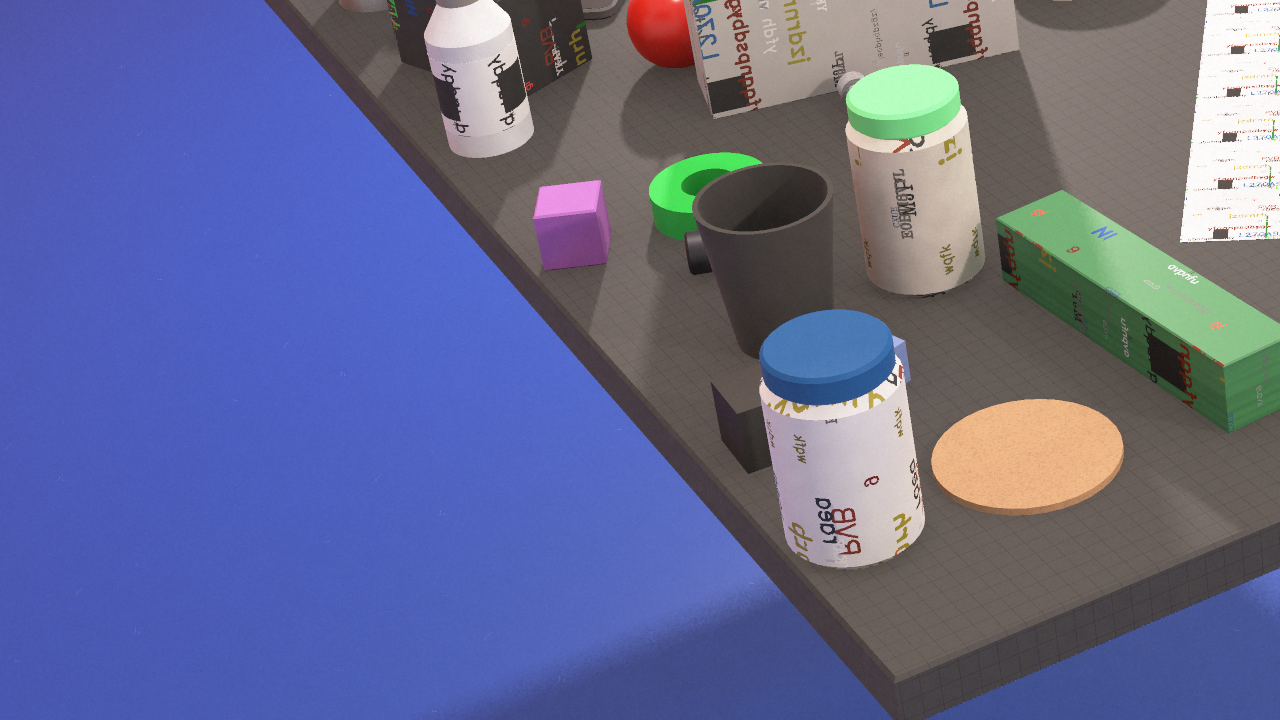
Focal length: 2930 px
Which of these is closer to the viewer: the cup seen at (x=769, y=245) or the spot at pixel (x=344, y=299)? Reply in plain English. That's the cup seen at (x=769, y=245).
From the viewpoint of this shot, is the coaster seen at (x=1027, y=457) under 3 m away? Reply YES or NO. YES
I'm trying to figure out if the jar seen at (x=840, y=439) or the spot at pixel (x=661, y=126) is closer to the camera. Which? Reply in plain English. The nearer one is the jar seen at (x=840, y=439).
what is distance of the cube seen at (x=572, y=225) to the camera
Reply in plain English. Approximately 1.66 m.
What's the straight distance from the cup seen at (x=769, y=245) over to the jar seen at (x=840, y=439)? Reply in plain English. About 0.19 m, straight-line.
the depth at the spot at pixel (x=472, y=299)? Reply in plain English. 3.03 m, roughly.
